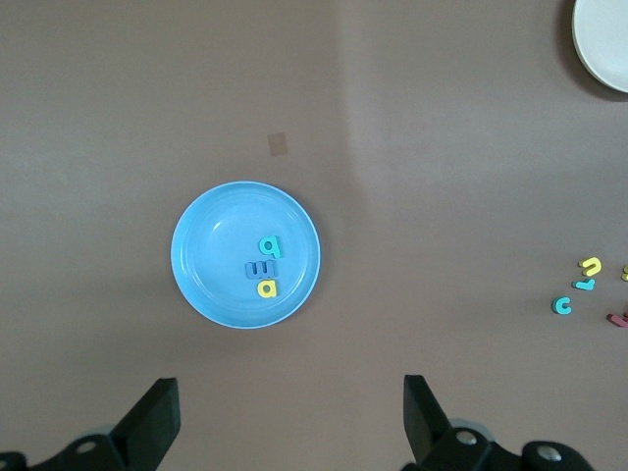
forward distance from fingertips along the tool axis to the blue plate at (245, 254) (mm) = 363
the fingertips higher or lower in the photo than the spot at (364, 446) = higher
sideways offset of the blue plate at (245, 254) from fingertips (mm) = 89 to the left
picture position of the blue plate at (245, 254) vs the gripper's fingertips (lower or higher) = higher
